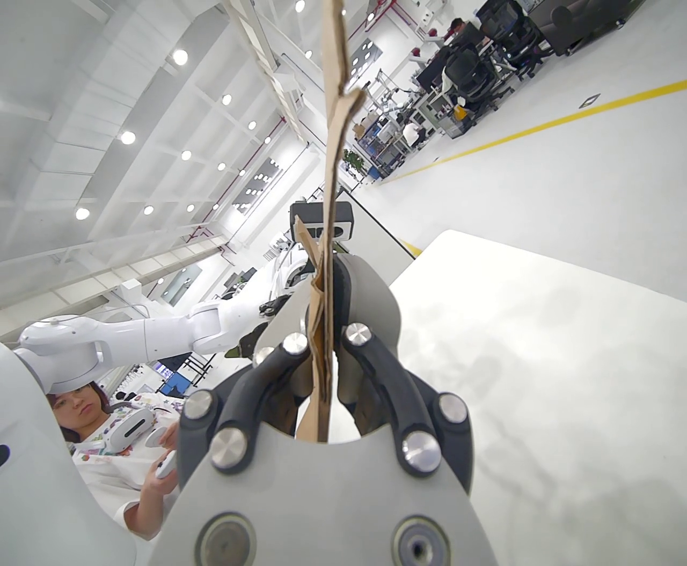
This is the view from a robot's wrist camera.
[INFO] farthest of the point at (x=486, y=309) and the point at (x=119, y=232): the point at (x=119, y=232)
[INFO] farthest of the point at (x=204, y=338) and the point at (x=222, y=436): the point at (x=204, y=338)
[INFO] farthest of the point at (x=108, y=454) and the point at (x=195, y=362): the point at (x=195, y=362)
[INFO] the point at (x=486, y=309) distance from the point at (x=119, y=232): 644.1 centimetres
